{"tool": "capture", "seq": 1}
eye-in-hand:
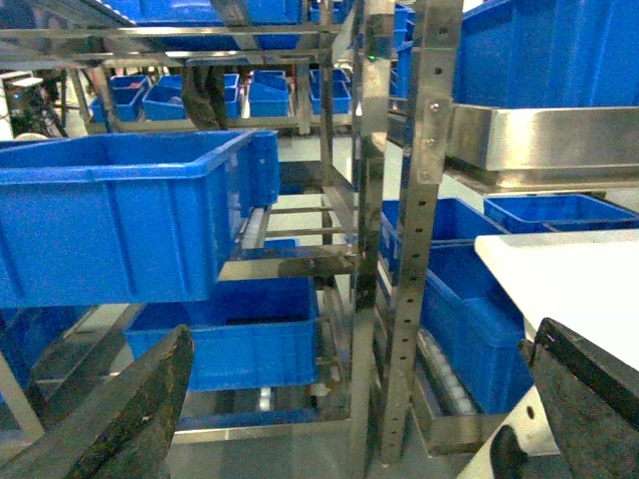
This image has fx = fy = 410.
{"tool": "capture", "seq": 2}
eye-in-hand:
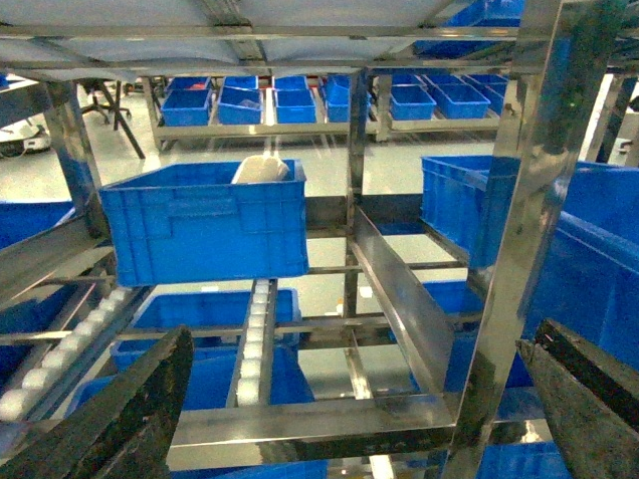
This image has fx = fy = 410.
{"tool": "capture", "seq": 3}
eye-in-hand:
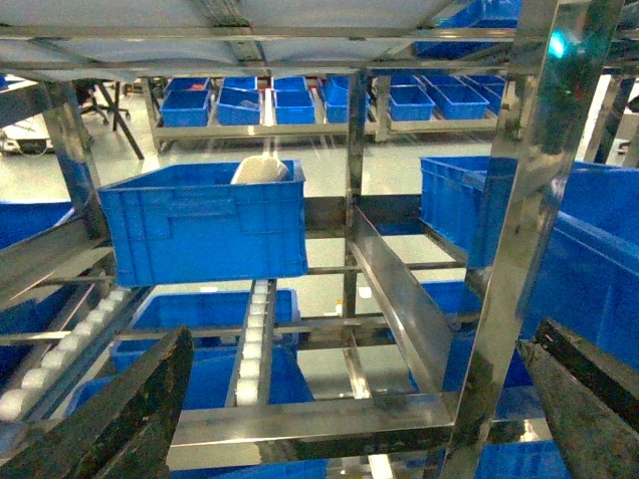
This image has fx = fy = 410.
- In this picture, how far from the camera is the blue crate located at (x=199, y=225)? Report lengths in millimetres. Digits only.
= 639
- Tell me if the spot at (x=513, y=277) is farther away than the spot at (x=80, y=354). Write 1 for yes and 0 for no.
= 0
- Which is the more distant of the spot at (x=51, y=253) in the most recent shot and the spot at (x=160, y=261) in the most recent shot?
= spot at (x=51, y=253) in the most recent shot
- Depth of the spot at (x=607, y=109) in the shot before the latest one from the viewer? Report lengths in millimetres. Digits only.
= 1020
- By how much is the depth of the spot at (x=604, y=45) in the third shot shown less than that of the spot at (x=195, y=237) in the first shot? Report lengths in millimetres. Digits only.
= 251
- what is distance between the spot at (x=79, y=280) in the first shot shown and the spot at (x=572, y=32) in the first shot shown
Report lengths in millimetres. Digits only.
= 633
